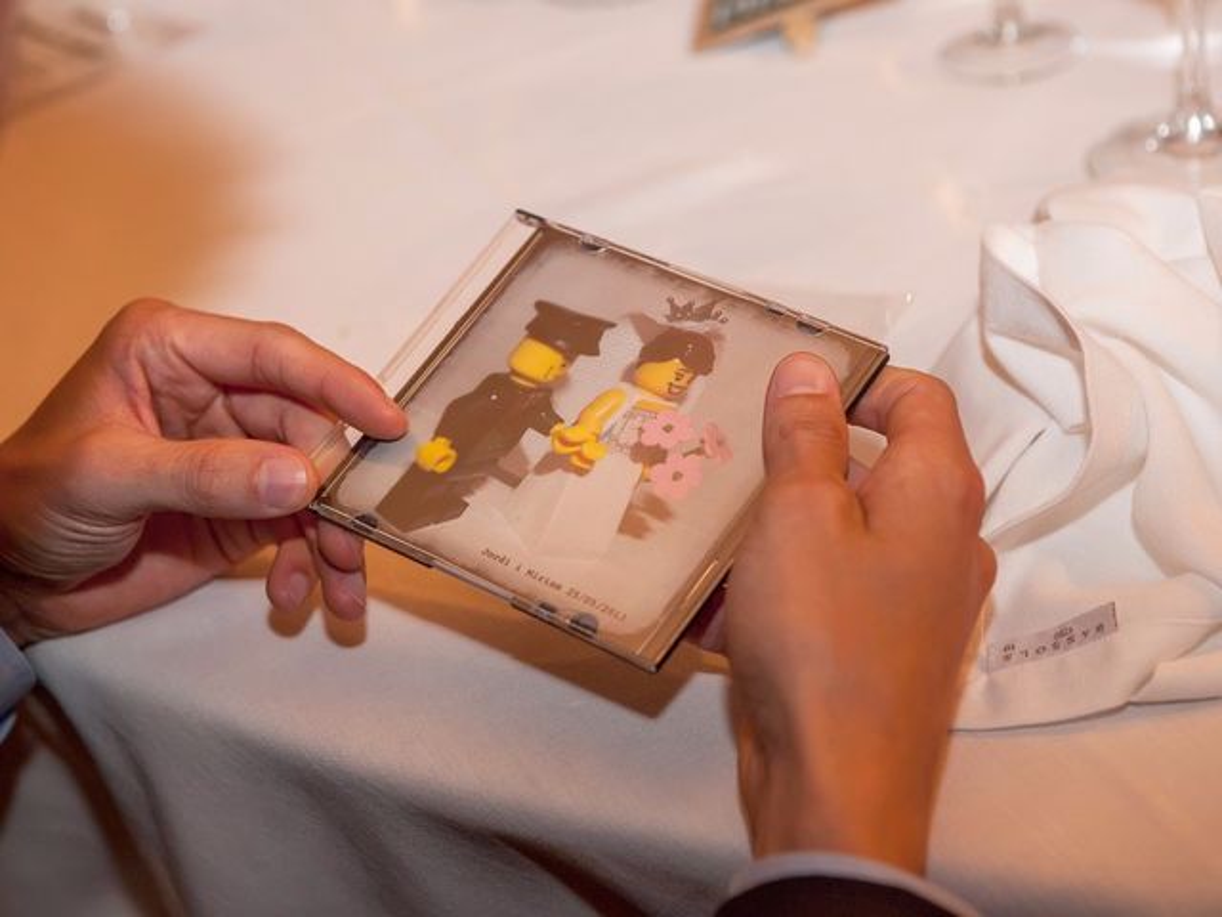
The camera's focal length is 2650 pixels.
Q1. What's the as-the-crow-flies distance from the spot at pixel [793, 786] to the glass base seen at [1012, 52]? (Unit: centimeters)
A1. 50.7 cm

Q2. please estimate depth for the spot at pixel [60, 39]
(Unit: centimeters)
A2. 150.2 cm

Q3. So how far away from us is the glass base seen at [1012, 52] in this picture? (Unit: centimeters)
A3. 131.6 cm

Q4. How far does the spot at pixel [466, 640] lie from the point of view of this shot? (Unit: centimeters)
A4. 109.1 cm

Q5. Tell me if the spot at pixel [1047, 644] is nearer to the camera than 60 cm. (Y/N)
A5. N

